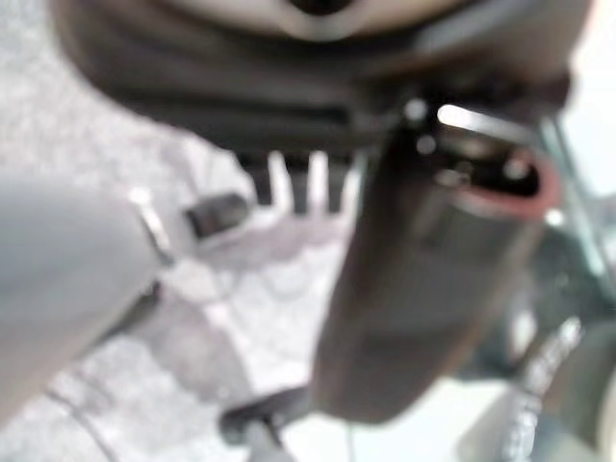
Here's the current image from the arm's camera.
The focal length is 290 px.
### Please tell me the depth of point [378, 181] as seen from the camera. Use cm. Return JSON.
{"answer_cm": 6.0}

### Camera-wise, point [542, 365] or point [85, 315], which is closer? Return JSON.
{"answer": "point [85, 315]"}

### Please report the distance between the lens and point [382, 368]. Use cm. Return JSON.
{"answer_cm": 7.2}

